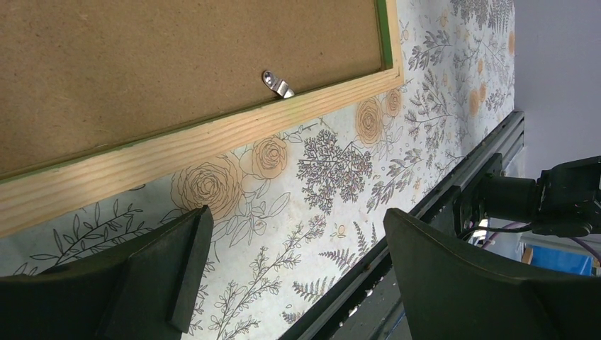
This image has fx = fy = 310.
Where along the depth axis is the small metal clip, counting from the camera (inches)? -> 6.9
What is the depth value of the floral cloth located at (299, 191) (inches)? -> 7.8
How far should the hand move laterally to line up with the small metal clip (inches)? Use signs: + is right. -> -0.5
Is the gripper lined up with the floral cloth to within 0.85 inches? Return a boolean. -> False
